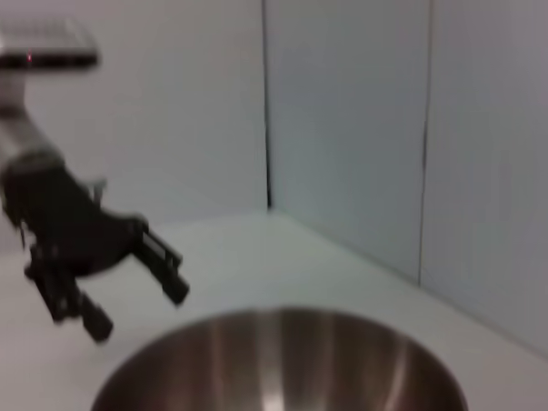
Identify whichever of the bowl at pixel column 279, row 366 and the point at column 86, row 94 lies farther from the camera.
point at column 86, row 94

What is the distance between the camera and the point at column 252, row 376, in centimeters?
41.2

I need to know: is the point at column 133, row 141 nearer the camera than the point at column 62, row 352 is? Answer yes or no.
no

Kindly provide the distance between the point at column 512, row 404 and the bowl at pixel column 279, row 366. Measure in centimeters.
19.8

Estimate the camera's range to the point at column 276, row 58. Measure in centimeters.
89.5

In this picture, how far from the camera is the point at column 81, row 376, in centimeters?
50.0

